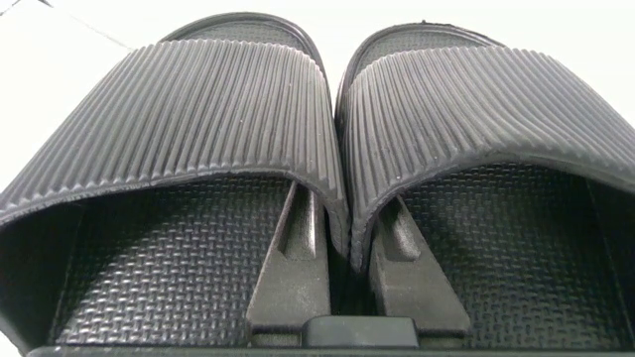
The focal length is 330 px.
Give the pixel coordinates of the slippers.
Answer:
[238, 109]

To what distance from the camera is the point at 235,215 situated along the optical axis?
0.348ft

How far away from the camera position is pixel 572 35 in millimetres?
311

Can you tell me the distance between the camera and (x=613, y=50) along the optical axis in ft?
0.979

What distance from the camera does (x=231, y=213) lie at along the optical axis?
10.6 cm
